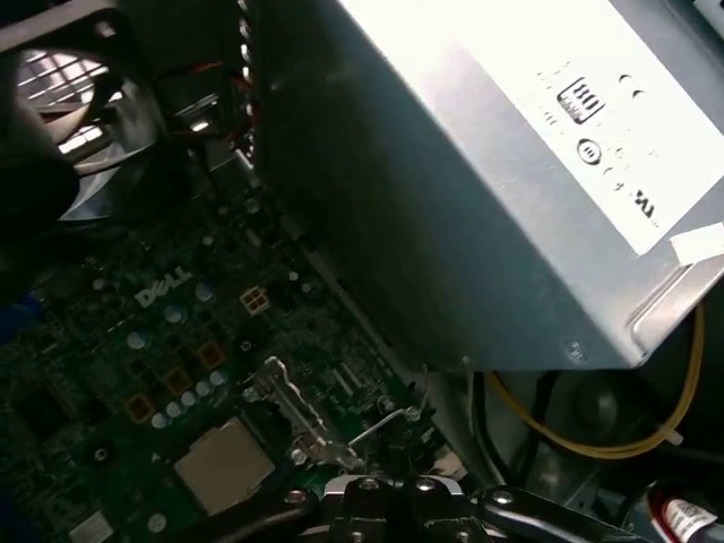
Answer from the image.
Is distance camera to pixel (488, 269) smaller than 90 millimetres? no
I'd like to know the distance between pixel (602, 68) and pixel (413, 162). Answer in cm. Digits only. 5.0
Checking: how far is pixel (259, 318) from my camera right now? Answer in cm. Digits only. 21.6
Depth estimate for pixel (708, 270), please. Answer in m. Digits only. 0.100
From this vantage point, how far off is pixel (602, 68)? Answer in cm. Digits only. 10.7
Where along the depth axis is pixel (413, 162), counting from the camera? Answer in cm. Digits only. 11.2
